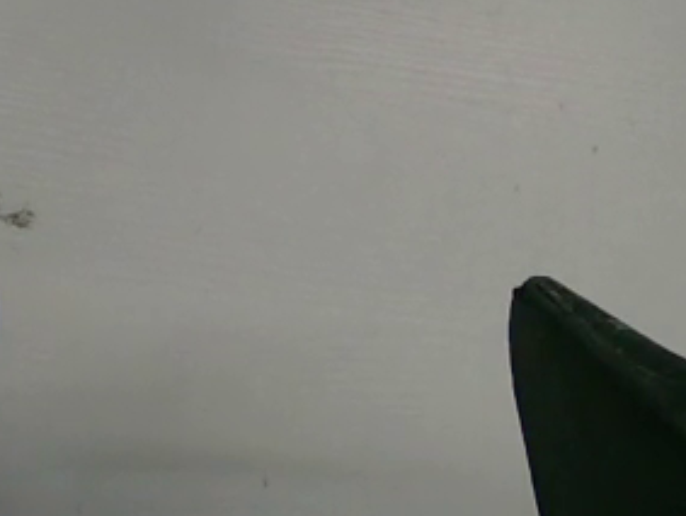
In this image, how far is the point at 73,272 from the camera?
334 millimetres

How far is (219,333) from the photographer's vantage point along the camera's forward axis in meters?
0.360

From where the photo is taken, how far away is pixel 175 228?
34.4 centimetres

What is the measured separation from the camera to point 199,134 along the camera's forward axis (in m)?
0.339

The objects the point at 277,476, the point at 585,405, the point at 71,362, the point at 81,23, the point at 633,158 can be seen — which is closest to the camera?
the point at 585,405

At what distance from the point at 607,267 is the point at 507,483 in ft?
0.336

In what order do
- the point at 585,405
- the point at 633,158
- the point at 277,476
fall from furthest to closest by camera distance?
the point at 633,158
the point at 277,476
the point at 585,405

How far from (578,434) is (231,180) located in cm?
24.4

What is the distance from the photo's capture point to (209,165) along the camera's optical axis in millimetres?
343

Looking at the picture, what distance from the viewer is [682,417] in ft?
0.302

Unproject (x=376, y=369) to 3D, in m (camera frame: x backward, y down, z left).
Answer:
(-0.387, 0.044, -0.013)

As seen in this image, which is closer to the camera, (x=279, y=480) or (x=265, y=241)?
(x=265, y=241)

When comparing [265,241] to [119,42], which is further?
[265,241]

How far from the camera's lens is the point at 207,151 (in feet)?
1.120

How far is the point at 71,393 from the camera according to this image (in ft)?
1.130

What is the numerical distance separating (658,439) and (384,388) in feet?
0.981

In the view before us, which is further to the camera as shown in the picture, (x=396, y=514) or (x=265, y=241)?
(x=396, y=514)

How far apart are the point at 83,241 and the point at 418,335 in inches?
5.52

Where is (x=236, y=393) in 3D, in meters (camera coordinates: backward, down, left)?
(-0.368, 0.052, 0.041)

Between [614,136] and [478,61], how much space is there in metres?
0.072

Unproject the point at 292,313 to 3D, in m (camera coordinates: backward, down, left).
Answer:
(-0.368, 0.021, 0.020)

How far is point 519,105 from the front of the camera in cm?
38.3

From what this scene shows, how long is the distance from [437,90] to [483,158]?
3.5cm
